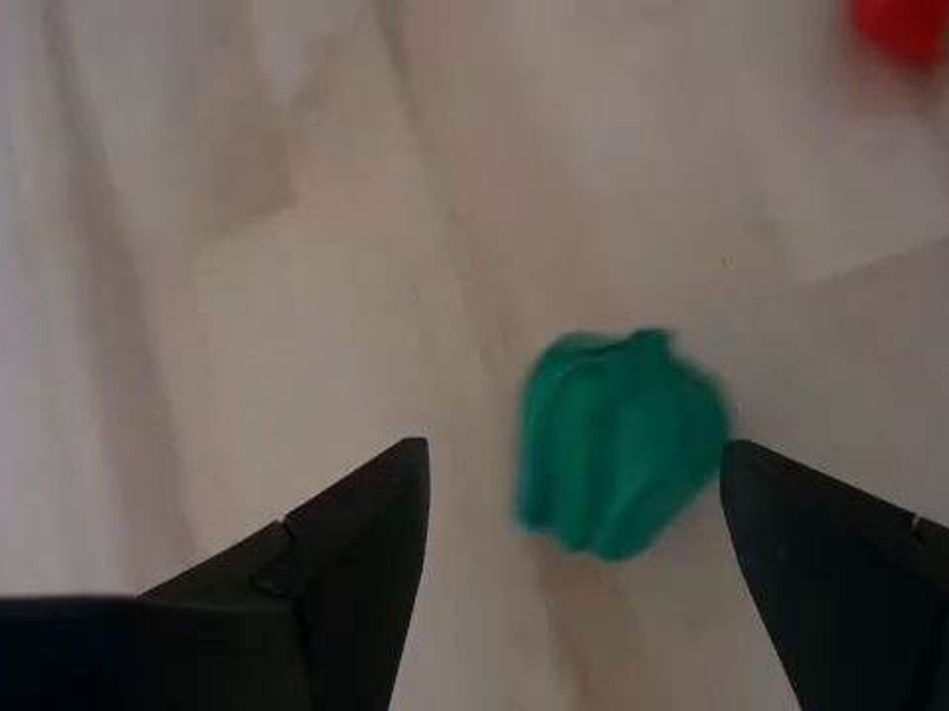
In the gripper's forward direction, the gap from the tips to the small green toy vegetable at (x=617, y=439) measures 2.9 cm.
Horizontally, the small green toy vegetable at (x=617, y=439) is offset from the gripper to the right.
